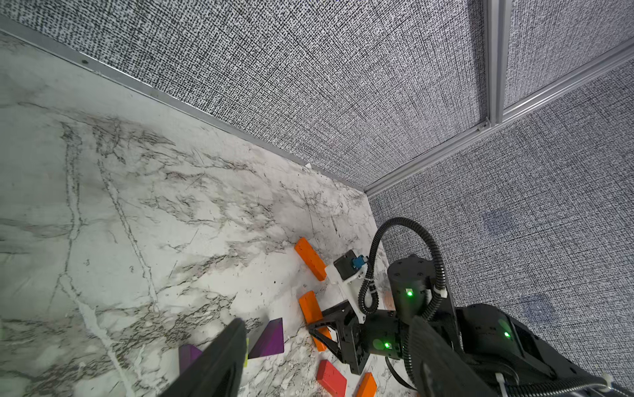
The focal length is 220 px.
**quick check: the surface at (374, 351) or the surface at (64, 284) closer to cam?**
the surface at (64, 284)

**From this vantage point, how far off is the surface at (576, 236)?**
0.553 m

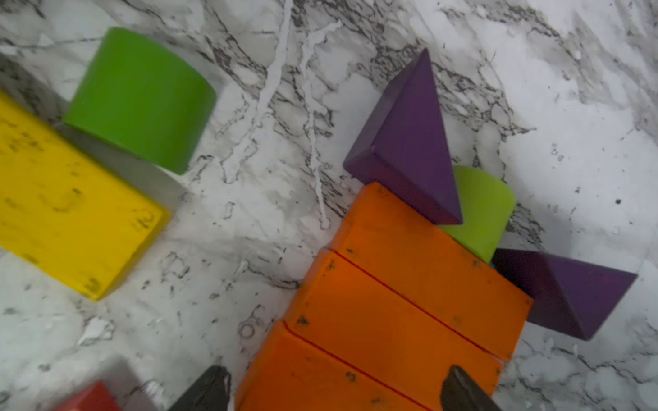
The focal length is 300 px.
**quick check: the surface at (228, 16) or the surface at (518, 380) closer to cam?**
the surface at (228, 16)

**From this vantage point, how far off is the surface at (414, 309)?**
0.113 m

